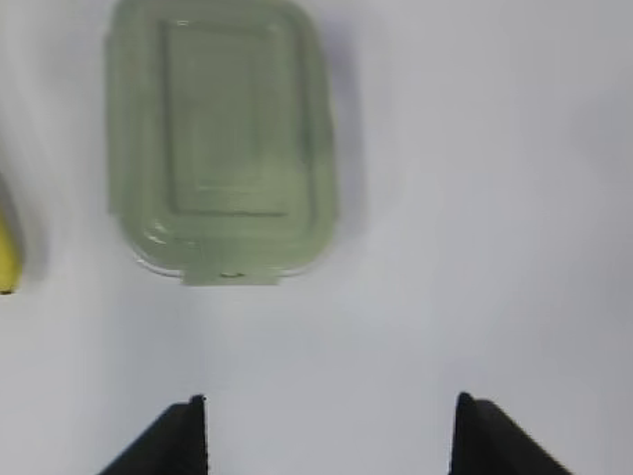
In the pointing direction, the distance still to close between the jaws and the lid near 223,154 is 218 millimeters.
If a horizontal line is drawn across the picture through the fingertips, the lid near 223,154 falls above it.
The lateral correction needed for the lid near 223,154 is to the left.
